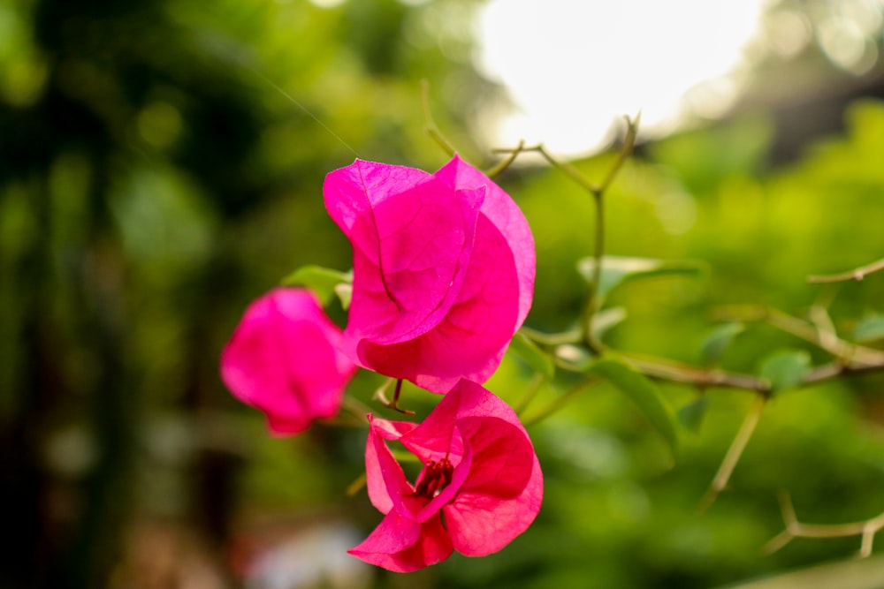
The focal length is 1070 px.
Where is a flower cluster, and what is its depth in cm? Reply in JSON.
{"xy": [419, 339], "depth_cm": 16.9}
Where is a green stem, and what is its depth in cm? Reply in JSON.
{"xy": [432, 122], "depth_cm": 21.3}
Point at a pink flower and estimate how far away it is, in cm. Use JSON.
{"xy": [430, 270], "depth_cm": 16.6}
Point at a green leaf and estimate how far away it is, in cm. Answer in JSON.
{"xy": [635, 269], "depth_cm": 25.3}
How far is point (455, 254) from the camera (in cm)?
16.3
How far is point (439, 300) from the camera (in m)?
0.164
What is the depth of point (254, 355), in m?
0.268
